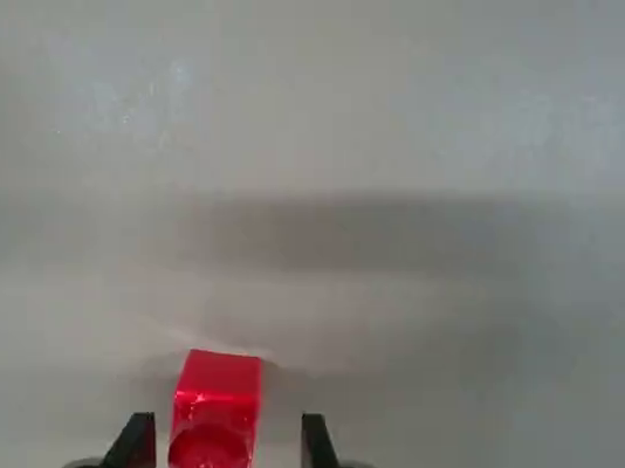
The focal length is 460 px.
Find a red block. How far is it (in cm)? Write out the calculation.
Pixel: (219, 391)
Endpoints: (174, 417), (255, 427)
Span in pixels = sqrt((255 - 174)**2 + (427 - 417)**2) = 82 px
True span ~ 2.9 cm
Depth = focal length * true span / span in pixels = 460 * 2.9 / 82 = 16.3 cm
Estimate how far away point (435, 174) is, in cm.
17.4
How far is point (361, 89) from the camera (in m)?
0.167
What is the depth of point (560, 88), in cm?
16.6
